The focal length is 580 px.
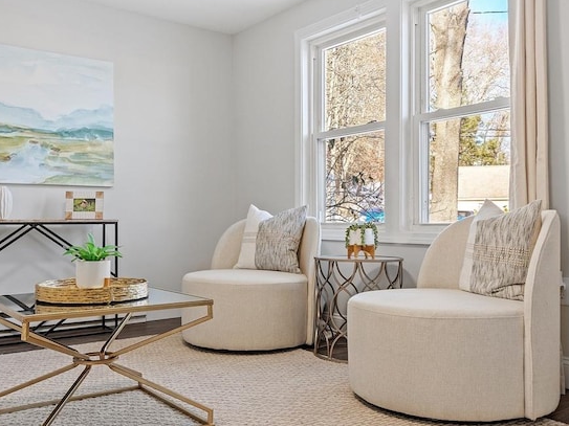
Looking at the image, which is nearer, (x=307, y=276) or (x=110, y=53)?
(x=307, y=276)

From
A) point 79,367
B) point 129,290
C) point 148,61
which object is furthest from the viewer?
point 148,61

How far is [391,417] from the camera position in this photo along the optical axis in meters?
2.30

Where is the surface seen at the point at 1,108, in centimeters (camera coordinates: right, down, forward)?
(-191, -71, 392)

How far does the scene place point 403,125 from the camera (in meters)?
3.63

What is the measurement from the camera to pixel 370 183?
3990 mm

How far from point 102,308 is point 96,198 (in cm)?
231

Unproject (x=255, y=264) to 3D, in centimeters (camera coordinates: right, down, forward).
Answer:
(-19, 34, 387)

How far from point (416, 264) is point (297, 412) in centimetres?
145

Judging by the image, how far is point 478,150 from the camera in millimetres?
3299

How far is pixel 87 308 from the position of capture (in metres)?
1.98

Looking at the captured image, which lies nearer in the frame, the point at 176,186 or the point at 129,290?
the point at 129,290

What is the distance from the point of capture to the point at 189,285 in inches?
140

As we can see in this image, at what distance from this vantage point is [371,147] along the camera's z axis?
3989mm

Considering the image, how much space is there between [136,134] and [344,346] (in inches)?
90.9

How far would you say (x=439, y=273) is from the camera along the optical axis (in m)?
2.94

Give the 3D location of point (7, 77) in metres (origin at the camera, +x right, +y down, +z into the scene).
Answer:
(-1.89, -0.92, 3.96)

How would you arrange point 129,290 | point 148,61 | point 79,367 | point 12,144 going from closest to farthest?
point 129,290 < point 79,367 < point 12,144 < point 148,61

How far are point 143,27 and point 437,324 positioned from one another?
3498 millimetres

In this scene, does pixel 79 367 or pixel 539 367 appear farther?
pixel 79 367

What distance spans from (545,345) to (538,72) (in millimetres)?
1306

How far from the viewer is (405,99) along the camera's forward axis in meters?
3.64

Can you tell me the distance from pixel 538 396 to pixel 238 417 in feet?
3.75
